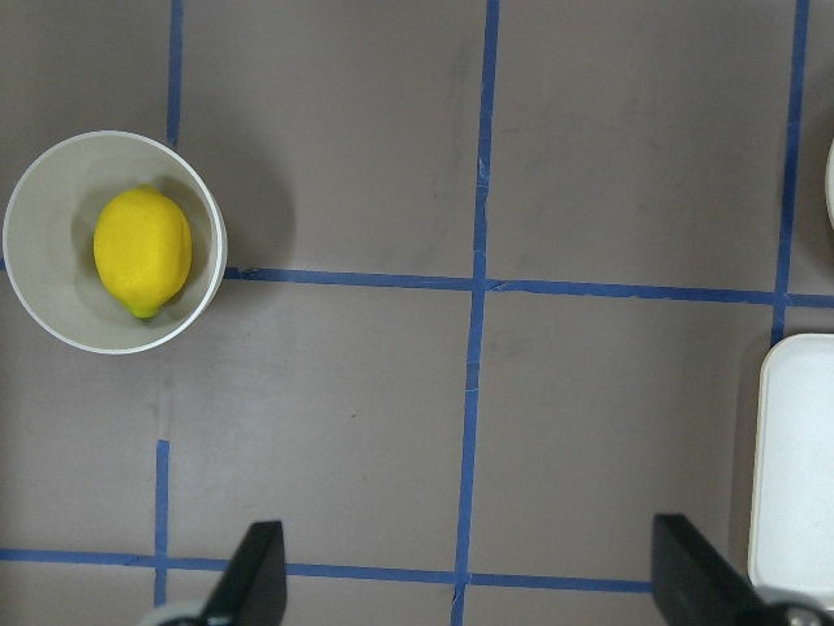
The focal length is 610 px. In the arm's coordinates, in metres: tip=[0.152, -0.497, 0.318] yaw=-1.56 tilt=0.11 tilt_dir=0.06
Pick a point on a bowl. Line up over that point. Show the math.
Bowl: pixel (59, 196)
Where the gripper would land: (439, 386)
Offset right in the picture ~ -0.271 m
Offset up in the picture ~ 0.150 m
Picture right, in the arm's axes = (cos(yaw), sin(yaw)) = (cos(-1.56), sin(-1.56)) = (0.011, -1.000)
Picture up, in the arm's axes = (-sin(yaw), cos(yaw)) = (1.000, 0.011)
Move = offset right * picture right + offset up * picture up = -0.271 * (0.011, -1.000) + 0.150 * (1.000, 0.011) = (0.147, 0.273) m
New position = tip + move = (0.152, -0.497) + (0.147, 0.273) = (0.299, -0.224) m
Length of the move = sqrt(0.147**2 + 0.273**2) = 0.310 m
Lined up before moving (within 0.02 m)? 0.310 >= 0.02, so no
